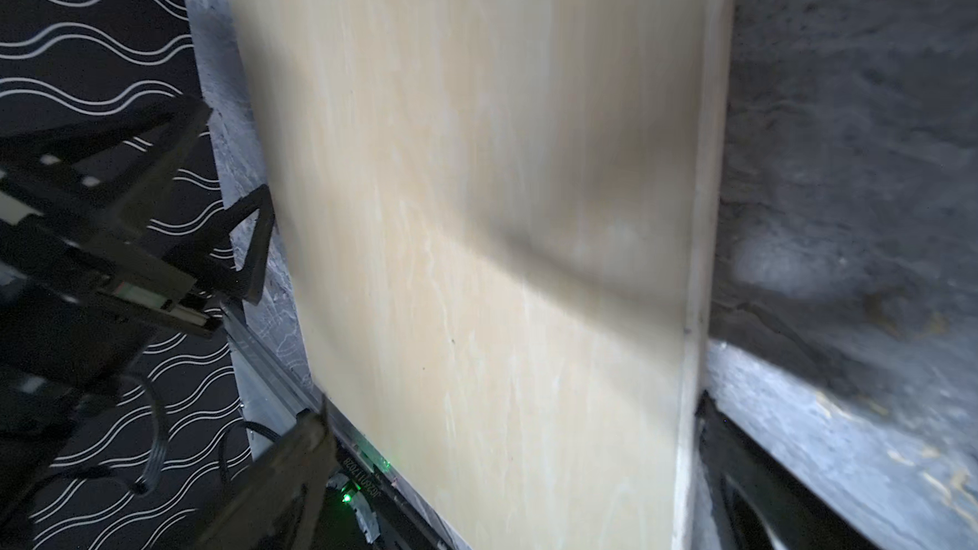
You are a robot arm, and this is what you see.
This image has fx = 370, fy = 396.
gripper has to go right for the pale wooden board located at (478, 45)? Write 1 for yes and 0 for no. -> 0
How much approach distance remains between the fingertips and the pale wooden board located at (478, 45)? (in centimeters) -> Estimated 6.4 centimeters.
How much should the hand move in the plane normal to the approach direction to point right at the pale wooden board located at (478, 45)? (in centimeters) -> Move 1.2 centimeters left and 8.2 centimeters up.
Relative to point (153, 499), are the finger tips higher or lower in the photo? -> The finger tips are higher in the photo.
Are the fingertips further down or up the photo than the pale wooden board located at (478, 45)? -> The fingertips are further down in the photo.
